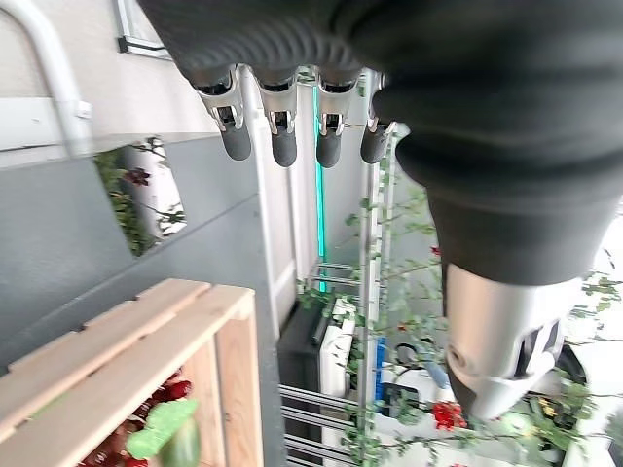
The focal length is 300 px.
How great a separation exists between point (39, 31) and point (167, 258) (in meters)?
0.565

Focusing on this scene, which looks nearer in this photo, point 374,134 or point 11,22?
point 374,134

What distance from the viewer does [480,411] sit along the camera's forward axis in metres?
0.098

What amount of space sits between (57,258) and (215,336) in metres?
0.195

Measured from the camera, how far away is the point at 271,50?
73 millimetres

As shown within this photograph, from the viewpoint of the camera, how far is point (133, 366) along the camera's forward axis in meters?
0.260

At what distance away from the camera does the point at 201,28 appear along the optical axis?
70 mm

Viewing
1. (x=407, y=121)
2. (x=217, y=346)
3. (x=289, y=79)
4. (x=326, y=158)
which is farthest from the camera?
(x=217, y=346)

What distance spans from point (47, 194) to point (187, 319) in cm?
16.5

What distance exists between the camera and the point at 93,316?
1.011 feet

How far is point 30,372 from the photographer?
9.25 inches

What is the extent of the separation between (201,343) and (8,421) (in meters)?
0.136

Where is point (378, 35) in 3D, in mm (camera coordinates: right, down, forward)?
(11, -38, 55)

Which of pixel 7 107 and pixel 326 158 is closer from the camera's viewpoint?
pixel 326 158

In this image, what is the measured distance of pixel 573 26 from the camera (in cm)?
4.1

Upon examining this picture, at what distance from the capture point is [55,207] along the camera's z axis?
0.267m

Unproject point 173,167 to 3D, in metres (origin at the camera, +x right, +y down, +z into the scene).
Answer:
(-0.190, -0.109, 0.403)

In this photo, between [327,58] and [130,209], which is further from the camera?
[130,209]

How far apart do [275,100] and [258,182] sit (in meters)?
0.538

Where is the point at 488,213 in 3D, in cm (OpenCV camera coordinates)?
(3.5, -0.8, 6.2)

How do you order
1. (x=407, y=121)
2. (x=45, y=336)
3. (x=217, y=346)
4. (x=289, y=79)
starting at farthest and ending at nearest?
(x=217, y=346) > (x=45, y=336) > (x=289, y=79) > (x=407, y=121)

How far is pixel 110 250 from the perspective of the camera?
1.056ft

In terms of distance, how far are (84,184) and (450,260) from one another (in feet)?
1.109
